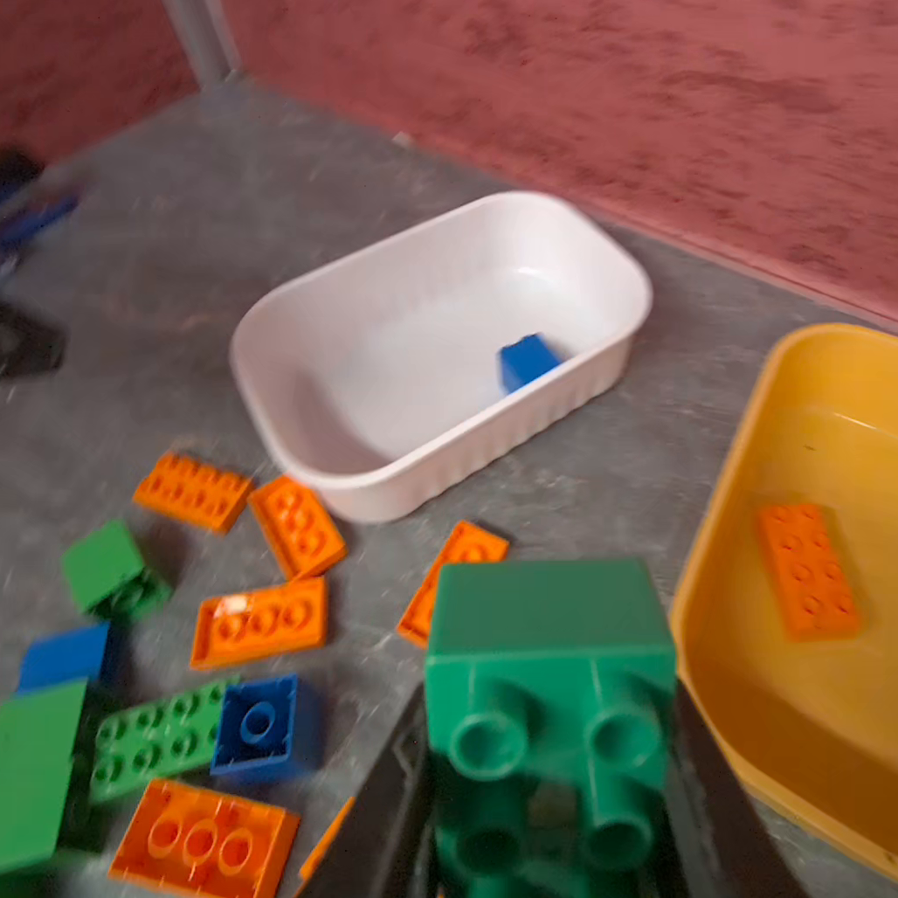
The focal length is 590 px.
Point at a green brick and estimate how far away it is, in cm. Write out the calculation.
Position in the image: (113, 582)
Edges: (82, 540), (138, 618)
Apparent span = √((138 - 82)² + (618 - 540)²) = 96 px
True span ≈ 5.0 cm
Distance = focal length · true span / apparent span = 590 · 5.0 / 96 = 30.7 cm
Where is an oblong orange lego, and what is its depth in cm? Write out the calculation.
Position in the image: (271, 622)
Edges: (195, 636), (327, 611)
Apparent span = √((327 - 195)² + (636 - 611)²) = 134 px
True span ≈ 7.0 cm
Distance = focal length · true span / apparent span = 590 · 7.0 / 134 = 30.8 cm
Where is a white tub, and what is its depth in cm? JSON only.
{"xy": [382, 407], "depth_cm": 40.6}
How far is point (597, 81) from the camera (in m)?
0.479
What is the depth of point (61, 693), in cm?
27.3
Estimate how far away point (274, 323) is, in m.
0.386
